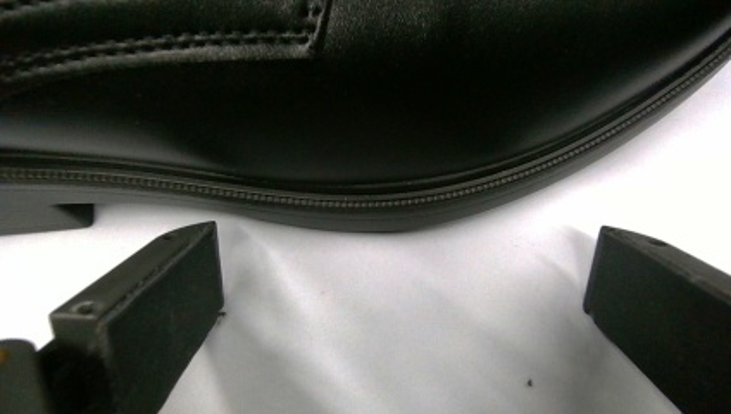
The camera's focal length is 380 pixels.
What is the distance between the camera and the surface at (530, 18)? Tell me briefly.
Maybe 3.3 in.
What's the depth of the surface at (564, 344) in this frame? Tell me briefly.
Around 4.6 in.
Need to know if the surface at (443, 325) is further from the camera than the surface at (497, 83). Write 1 for yes and 0 for no.
1
Is the surface at (543, 337) nearer to the point the photo was taken from than the surface at (400, 95)? Write 1 for yes and 0 for no.
0
Is the gap between the camera and the surface at (361, 131) smaller than 6 in? Write 1 for yes and 0 for no.
1
Kindly provide the distance between the surface at (443, 325) and the surface at (564, 344). Tell me briefly.
Close to 1.5 in.
